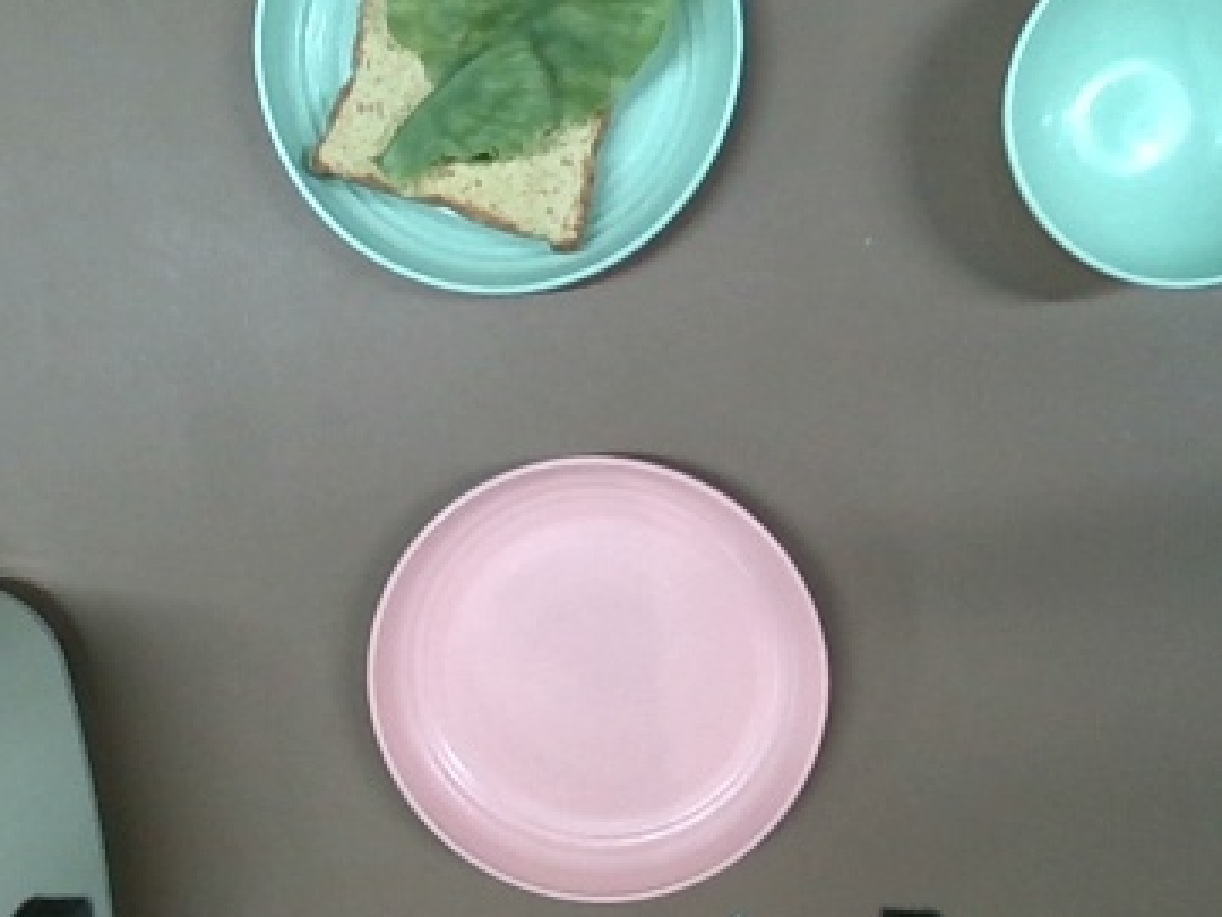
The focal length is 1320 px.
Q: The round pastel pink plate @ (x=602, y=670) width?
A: about 201 mm
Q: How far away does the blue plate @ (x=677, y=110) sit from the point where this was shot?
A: about 543 mm
